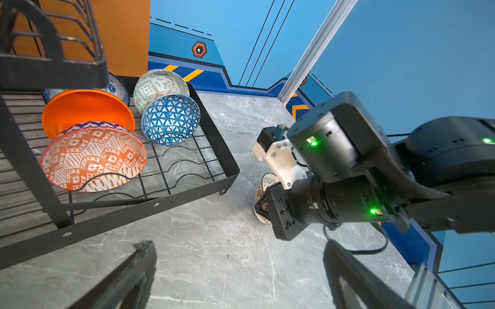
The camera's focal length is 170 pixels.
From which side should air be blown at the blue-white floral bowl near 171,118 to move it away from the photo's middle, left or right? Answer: Right.
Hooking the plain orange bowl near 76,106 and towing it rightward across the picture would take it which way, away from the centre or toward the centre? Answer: Toward the centre.
